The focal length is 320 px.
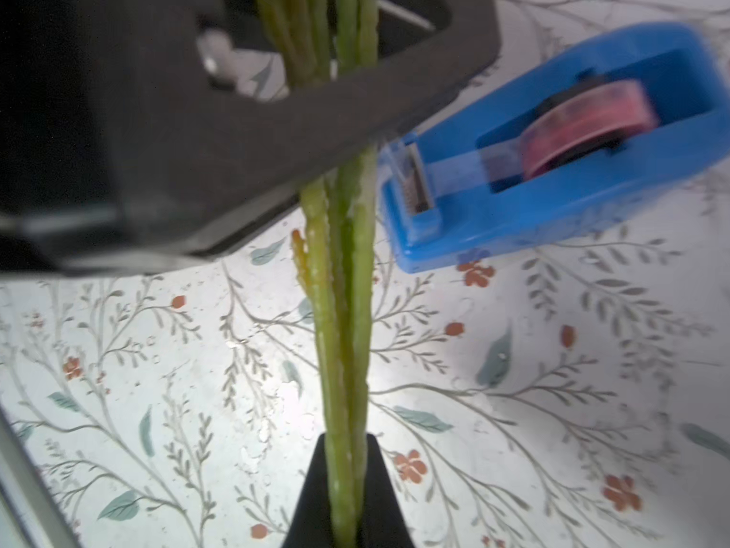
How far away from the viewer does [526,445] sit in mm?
152

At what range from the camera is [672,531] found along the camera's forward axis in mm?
138

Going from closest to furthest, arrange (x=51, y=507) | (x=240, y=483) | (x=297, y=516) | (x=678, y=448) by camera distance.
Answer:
(x=297, y=516), (x=678, y=448), (x=240, y=483), (x=51, y=507)

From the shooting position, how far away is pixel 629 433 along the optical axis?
145 millimetres

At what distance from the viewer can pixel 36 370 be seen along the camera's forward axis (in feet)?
0.73

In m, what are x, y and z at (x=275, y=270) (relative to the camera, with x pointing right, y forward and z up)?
(-0.054, 0.189, 0.002)

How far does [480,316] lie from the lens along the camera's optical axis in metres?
0.16

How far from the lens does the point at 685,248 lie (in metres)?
0.15

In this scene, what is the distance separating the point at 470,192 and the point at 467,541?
0.15 m

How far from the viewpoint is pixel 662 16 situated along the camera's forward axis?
0.522 ft

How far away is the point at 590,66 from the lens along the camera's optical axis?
4.73 inches

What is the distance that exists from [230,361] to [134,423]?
80mm

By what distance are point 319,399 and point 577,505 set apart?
125 millimetres

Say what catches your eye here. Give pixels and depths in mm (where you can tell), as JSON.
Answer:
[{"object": "blue tape dispenser", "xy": [563, 139], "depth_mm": 115}, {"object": "bundled stems", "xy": [342, 337]}]

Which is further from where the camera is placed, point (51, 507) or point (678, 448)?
point (51, 507)

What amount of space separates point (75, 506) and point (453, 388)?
25.5 cm

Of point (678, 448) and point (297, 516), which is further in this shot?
point (678, 448)

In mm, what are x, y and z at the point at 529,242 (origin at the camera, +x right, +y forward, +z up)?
(73, 147, 13)
